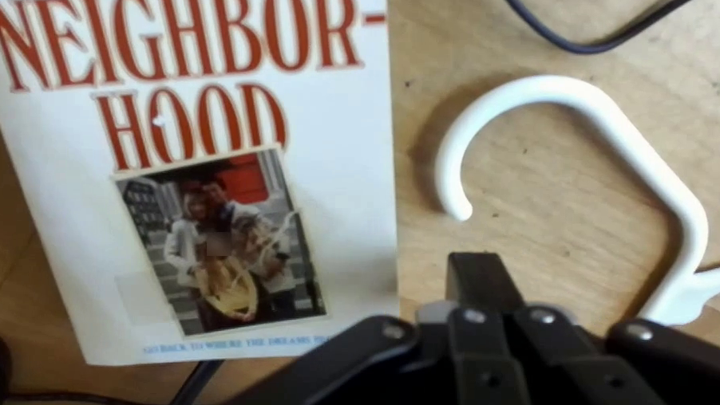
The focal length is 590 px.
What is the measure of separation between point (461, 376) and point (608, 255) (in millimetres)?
133

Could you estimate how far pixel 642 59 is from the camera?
0.18 m

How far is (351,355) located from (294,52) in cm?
8.1

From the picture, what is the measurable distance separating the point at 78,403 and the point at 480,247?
6.95 inches

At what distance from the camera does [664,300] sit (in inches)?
8.34

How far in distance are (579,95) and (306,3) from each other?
0.08 meters

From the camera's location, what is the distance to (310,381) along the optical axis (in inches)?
4.02

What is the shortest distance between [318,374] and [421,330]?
32 millimetres

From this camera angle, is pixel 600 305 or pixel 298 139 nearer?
pixel 298 139

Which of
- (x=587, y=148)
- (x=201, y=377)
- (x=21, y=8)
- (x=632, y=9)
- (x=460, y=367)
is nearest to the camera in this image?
(x=460, y=367)

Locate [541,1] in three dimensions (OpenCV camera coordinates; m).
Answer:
(0.051, -0.057, 0.168)

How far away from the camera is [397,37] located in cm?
17.3

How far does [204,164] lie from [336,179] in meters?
0.04

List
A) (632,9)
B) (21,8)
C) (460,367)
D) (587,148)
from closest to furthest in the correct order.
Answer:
1. (460,367)
2. (21,8)
3. (632,9)
4. (587,148)

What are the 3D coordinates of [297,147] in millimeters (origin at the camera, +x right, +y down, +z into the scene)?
(-17, -15, 162)

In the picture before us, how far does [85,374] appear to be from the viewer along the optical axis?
9.19 inches

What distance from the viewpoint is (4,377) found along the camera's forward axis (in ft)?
0.72

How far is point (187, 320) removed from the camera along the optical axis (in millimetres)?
187

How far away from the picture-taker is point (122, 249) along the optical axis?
175 millimetres

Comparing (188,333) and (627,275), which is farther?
(627,275)

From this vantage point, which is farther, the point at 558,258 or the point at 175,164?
the point at 558,258

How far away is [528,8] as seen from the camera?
0.555 ft

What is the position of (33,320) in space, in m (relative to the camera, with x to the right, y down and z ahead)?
(-0.123, 0.044, 0.220)
